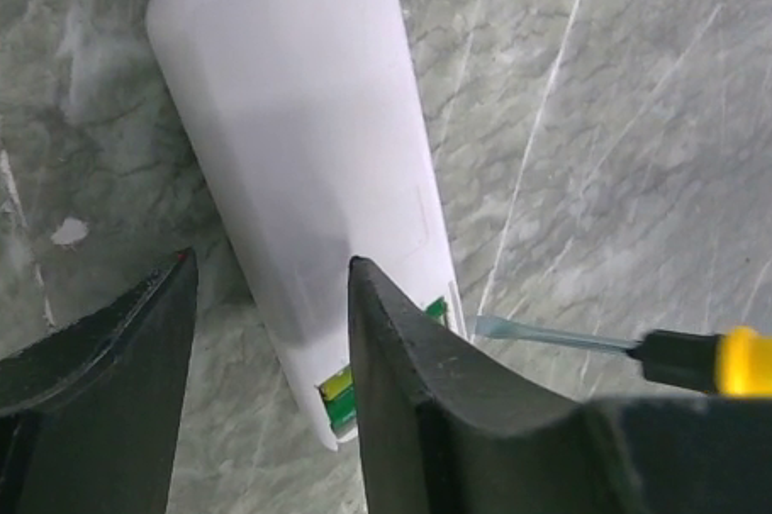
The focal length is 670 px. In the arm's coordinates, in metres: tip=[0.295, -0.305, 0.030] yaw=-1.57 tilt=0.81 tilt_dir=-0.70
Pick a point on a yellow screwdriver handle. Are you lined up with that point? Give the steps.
Yellow screwdriver handle: pixel (754, 365)
Where the gripper would land if it went straight down: (271, 269)
Gap right in the image: about 0.080 m
Gap up in the image: about -0.016 m
Image right, in the arm's axes = (cos(yaw), sin(yaw)) = (cos(-1.57), sin(-1.57)) = (0.001, -1.000)
Image up, in the arm's axes = (-sin(yaw), cos(yaw)) = (1.000, 0.001)
Move = gap right * image right + gap up * image up = 0.080 * (0.001, -1.000) + (-0.016) * (1.000, 0.001) = (-0.016, -0.080) m
New position = tip + move = (0.295, -0.305) + (-0.016, -0.080) = (0.279, -0.385) m
Length of the move = sqrt((-0.016)^2 + (-0.080)^2) = 0.082 m
Lined up (within 0.02 m)? 0.082 >= 0.02, so no
